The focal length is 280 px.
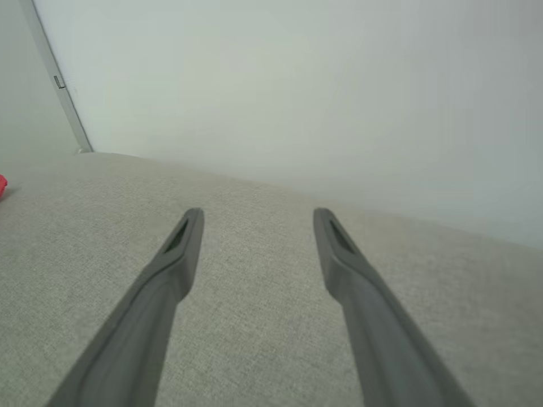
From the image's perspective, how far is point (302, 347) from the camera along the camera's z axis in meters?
0.187

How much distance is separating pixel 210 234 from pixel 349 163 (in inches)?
12.16

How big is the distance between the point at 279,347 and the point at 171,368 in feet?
0.234

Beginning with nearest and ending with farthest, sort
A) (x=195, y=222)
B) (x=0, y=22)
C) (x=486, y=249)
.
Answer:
(x=195, y=222), (x=486, y=249), (x=0, y=22)

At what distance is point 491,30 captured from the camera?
1.090 feet

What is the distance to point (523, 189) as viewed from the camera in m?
0.400

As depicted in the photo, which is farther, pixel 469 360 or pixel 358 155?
pixel 358 155

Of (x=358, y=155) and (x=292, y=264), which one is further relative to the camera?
(x=358, y=155)

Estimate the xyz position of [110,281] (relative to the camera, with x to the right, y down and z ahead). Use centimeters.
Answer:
(-14.2, 6.9, 23.4)

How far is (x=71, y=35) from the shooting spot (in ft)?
2.135

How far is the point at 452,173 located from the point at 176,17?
1.815ft

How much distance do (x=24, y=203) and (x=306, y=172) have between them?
458mm

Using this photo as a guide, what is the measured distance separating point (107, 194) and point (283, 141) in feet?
1.044

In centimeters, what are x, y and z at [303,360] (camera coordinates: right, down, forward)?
(2.1, 10.1, 18.0)

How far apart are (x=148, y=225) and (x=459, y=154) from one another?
1.440 feet

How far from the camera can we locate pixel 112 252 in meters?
0.265

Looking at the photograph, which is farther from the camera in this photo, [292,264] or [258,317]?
[292,264]

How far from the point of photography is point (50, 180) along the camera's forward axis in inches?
16.53

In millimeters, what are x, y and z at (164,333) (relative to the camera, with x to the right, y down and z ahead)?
(-28, 34, 70)

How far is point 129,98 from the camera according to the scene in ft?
2.188

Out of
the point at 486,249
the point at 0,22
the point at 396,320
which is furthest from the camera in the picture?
the point at 0,22

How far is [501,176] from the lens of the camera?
1.325 feet

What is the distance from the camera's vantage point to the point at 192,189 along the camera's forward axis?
1.250 feet
